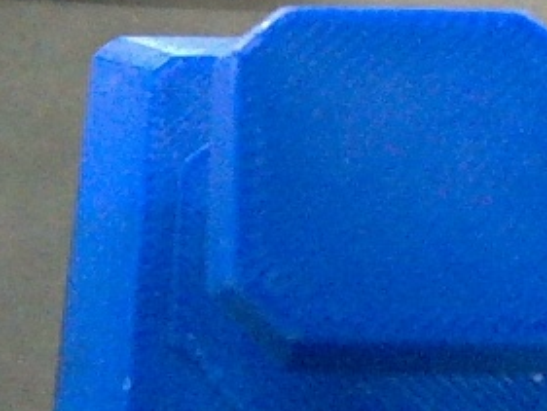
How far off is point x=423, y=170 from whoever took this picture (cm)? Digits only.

6.3

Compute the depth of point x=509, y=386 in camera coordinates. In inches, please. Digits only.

2.4

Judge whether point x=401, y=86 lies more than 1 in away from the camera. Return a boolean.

true

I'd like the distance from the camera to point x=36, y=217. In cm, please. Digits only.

57.6

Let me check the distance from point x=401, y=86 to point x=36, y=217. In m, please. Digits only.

0.543

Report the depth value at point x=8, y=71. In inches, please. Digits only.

33.0

